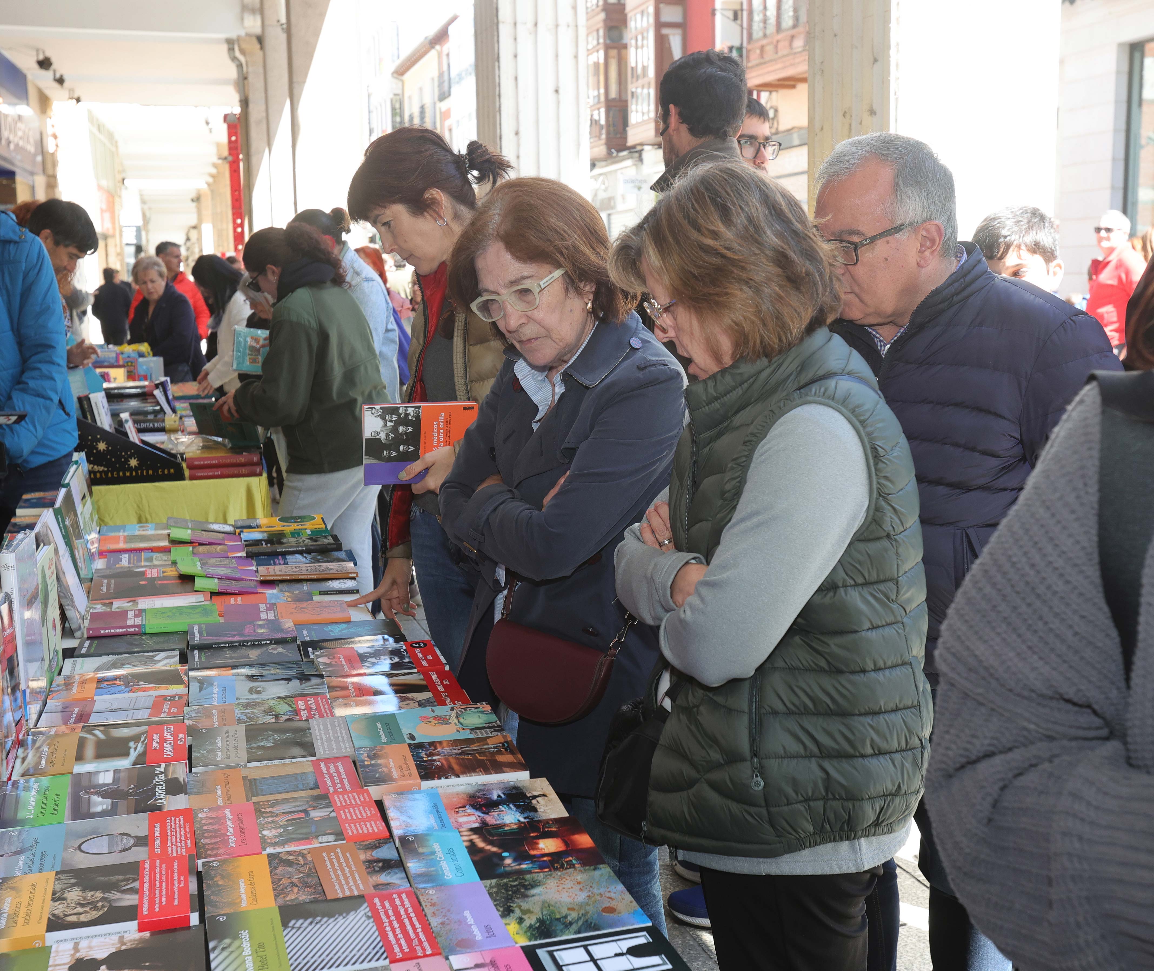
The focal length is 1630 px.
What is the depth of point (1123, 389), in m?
1.367
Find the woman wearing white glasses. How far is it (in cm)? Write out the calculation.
Pixel: (556, 484)
Opposite edges: (545, 184), (654, 923)
Span in the image = √((654 − 545)² + (923 − 184)²) = 747 px
Physical span ≈ 109.2 cm
Depth = focal length × physical span / span in the image = 1630 × 109.2 / 747 = 238.3 cm
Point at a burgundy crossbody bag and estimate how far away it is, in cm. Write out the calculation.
Pixel: (547, 670)
Opposite edges: (486, 652), (608, 686)
Span in the image = √((608 − 486)² + (686 − 652)²) = 127 px
Physical span ≈ 17.7 cm
Depth = focal length × physical span / span in the image = 1630 × 17.7 / 127 = 227.2 cm
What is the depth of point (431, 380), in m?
3.041
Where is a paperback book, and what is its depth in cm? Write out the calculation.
Pixel: (302, 876)
Opposite edges: (206, 888), (399, 863)
Span in the image = √((399 − 206)² + (888 − 863)²) = 195 px
Physical span ≈ 22.3 cm
Depth = focal length × physical span / span in the image = 1630 × 22.3 / 195 = 186.4 cm
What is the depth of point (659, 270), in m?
2.001
